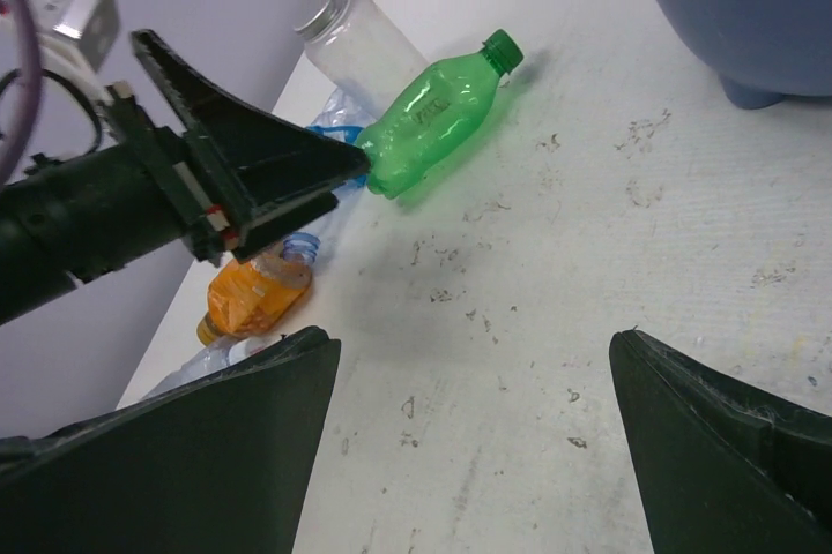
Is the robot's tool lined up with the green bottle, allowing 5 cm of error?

No.

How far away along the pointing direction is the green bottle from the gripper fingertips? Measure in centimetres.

24.5 cm.

